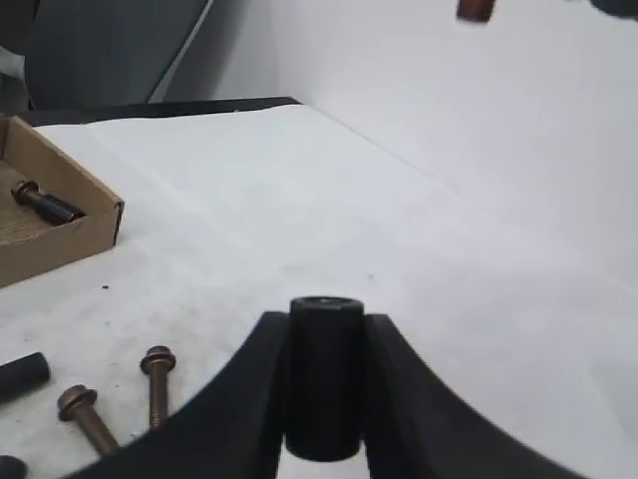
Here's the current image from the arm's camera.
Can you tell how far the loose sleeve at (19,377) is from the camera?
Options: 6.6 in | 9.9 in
9.9 in
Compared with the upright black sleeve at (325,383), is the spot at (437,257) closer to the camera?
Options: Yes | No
No
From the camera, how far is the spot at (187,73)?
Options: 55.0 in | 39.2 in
39.2 in
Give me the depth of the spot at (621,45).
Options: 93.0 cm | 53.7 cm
53.7 cm
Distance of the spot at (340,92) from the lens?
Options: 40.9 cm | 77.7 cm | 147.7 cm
77.7 cm
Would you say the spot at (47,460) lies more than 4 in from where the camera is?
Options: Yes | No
Yes
